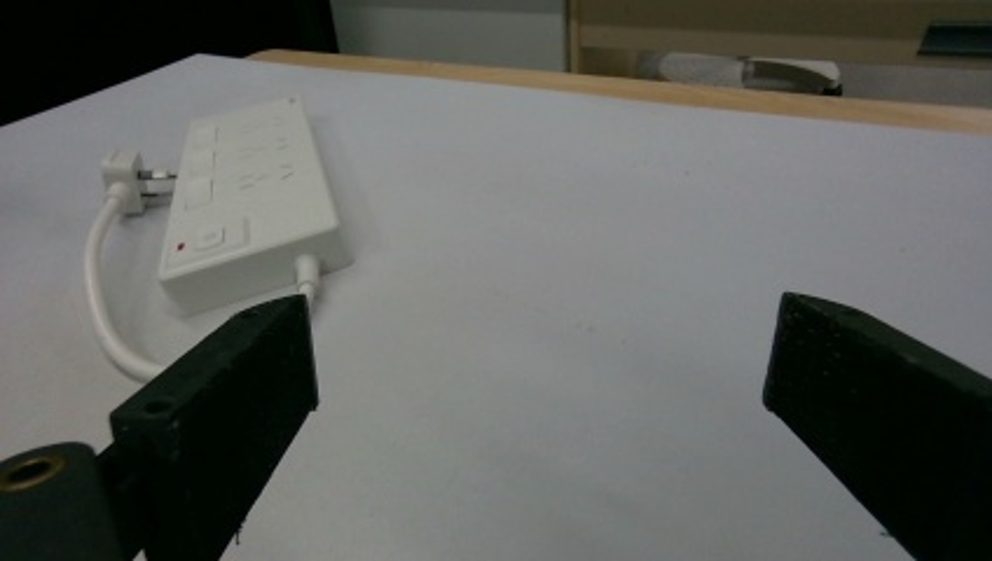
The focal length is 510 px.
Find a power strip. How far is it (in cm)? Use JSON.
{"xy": [253, 213], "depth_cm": 26.6}
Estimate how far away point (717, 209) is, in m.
0.269
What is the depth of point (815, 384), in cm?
8.5
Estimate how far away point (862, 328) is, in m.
0.078
